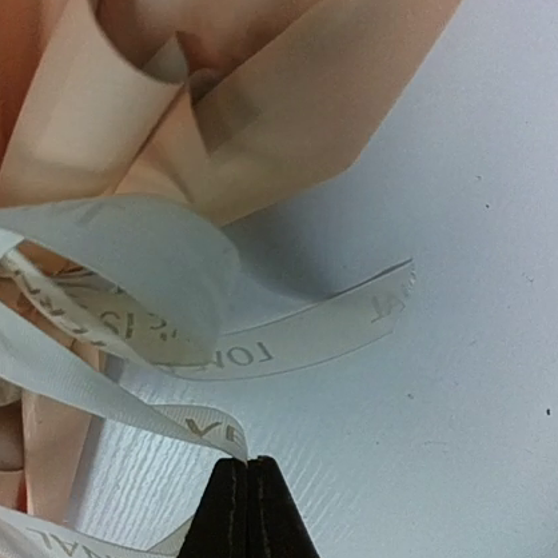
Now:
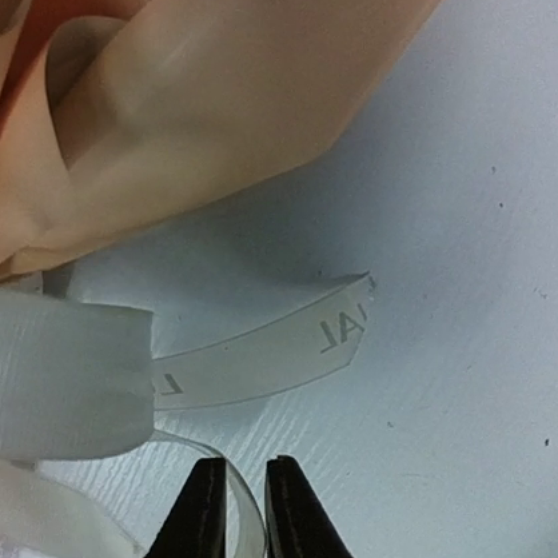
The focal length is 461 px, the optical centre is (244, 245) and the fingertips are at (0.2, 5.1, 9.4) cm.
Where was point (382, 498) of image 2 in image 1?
[407, 465]
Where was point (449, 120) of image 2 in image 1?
[442, 140]
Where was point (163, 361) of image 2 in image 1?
[250, 331]
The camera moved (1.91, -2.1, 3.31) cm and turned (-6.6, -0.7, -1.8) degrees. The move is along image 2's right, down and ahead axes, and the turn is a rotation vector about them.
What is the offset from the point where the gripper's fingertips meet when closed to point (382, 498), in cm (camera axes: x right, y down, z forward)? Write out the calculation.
In image 1: (407, 465)
Lens distortion: large, but it has little effect on this depth
Corrected for the turn = (407, 465) rotated by (6.6, 0.7, 1.8) degrees = (400, 408)
Parallax in y = 408 - 498 = -90 px
Pixels from centre = 408 - 245 = 163 px
Depth = (focal length × move down - pixels from centre × move ahead) / parallax = (461 × (-2.1) - 163 × 3.31) / (-90) = (-968.1 - 539.53) / (-90) = -1507.63 / (-90) = 16.8 cm
Right of the camera ≈ 5.8 cm
Down from the camera ≈ 10.7 cm
From the fingertips = (right, down, depth) - fingertips = (5.8, 10.7, 16.8) - (0.2, 5.1, 9.4) = (5.6, 5.6, 7.4) cm
Between the fingers? no
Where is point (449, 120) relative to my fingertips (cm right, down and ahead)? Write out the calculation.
In image 1: (442, 140)
Lens distortion: large, but it has little effect on this depth
Corrected for the turn = (442, 140) rotated by (6.6, 0.7, 1.8) degrees = (460, 88)
Parallax in y = 88 - 120 = -32 px
Pixels from centre = 88 - 245 = -157 px
Depth = (focal length × move down - pixels from centre × move ahead) / parallax = (461 × (-2.1) - (-157) × 3.31) / (-32) = (-968.1 - (-519.67)) / (-32) = -448.43 / (-32) = 14.0 cm
Right of the camera ≈ 6.9 cm
Down from the camera ≈ -4.2 cm
From the fingertips = (right, down, depth) - fingertips = (6.9, -4.2, 14.0) - (0.2, 5.1, 9.4) = (6.7, -9.3, 4.6) cm
Between the fingers? no
